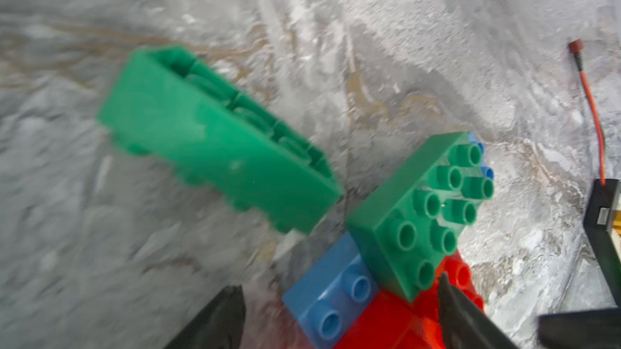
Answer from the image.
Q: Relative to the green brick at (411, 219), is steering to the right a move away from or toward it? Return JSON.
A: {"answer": "toward"}
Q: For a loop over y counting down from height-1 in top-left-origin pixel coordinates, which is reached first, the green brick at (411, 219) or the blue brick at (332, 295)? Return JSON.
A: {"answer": "the blue brick"}
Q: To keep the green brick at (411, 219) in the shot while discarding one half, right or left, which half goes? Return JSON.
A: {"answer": "left"}
